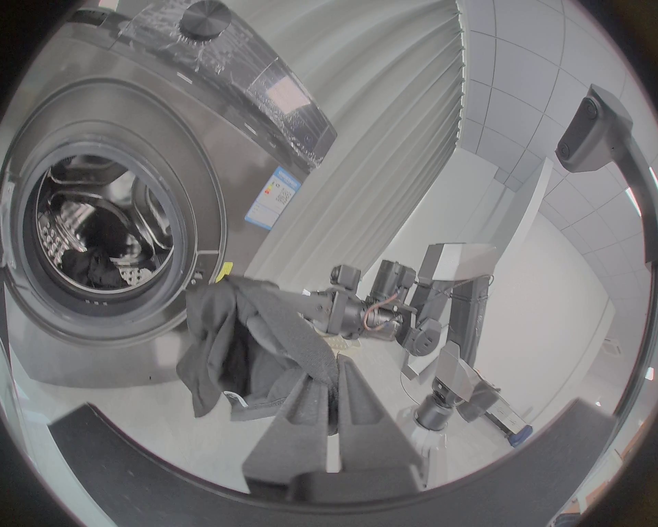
farther target (point (x=285, y=255), point (x=425, y=279)) - point (x=285, y=255)
far object point (x=318, y=231) vs point (x=351, y=254) - point (x=351, y=254)
more remote of point (x=285, y=269) and point (x=400, y=280) - point (x=285, y=269)
camera-to-point (x=410, y=130) distance - 1075 mm
